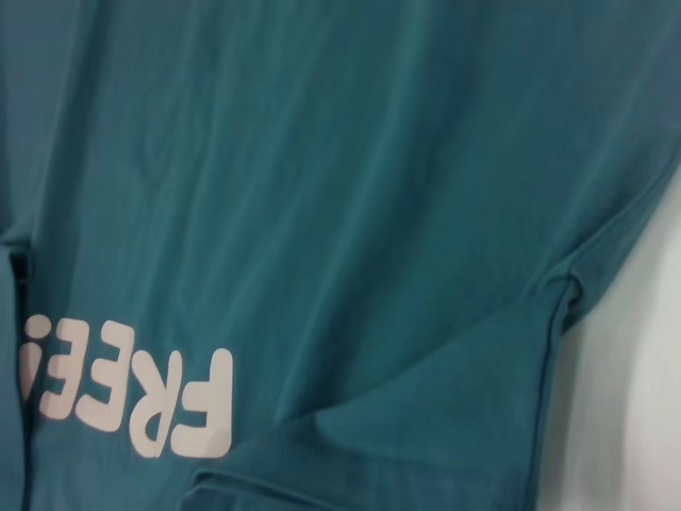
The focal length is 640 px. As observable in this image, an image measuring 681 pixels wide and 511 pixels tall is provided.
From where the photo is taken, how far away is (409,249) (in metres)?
0.250

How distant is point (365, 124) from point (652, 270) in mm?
128

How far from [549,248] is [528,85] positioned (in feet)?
0.201

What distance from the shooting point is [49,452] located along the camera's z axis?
0.352 m

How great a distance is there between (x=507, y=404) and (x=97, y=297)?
23.8cm

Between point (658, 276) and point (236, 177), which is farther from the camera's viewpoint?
point (236, 177)

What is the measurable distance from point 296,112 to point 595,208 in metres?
0.144

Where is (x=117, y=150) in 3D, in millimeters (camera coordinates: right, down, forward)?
(-130, -61, 370)

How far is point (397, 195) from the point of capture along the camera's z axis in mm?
257

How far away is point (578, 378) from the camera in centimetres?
20.9

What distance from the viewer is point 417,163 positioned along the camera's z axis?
255 millimetres

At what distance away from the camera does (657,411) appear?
195 mm

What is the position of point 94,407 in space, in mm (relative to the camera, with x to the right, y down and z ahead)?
(-132, 78, 340)

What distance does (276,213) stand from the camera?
29.3 cm

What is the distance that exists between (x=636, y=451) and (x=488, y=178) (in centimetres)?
10.3

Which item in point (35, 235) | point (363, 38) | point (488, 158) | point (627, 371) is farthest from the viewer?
point (35, 235)

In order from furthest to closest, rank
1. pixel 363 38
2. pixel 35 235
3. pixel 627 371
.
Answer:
pixel 35 235
pixel 363 38
pixel 627 371

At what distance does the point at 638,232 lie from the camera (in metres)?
0.208

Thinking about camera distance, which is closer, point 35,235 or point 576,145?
point 576,145

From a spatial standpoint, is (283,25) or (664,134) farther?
(283,25)

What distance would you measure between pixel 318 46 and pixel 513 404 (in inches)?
7.18

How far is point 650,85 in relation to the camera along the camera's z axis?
0.214 metres

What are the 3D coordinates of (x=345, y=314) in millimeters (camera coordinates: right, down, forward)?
(-1, 23, 260)
